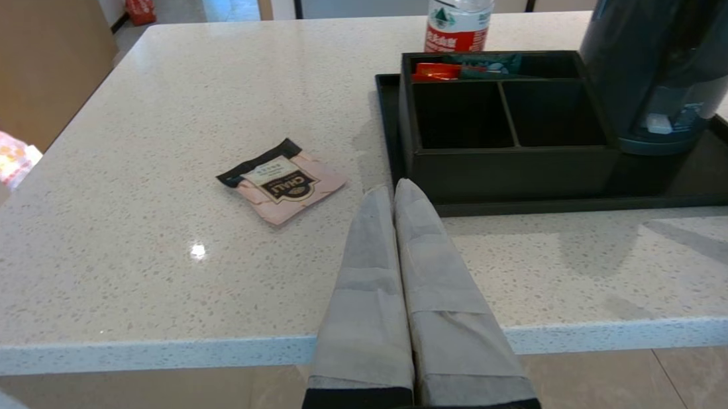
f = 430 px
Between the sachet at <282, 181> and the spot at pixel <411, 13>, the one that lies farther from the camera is the spot at pixel <411, 13>.
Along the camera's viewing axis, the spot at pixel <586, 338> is 297 millimeters out.
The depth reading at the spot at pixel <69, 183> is 410 millimeters.
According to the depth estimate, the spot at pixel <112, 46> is 2389 millimeters from the camera.
